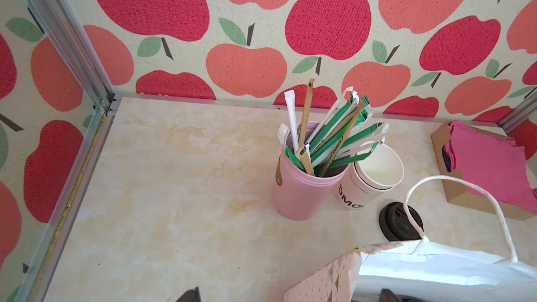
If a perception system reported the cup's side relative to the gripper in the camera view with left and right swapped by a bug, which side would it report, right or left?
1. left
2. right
1. left

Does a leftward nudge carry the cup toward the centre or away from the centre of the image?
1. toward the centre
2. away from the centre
1. toward the centre

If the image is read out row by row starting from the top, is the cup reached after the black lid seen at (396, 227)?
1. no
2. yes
1. no

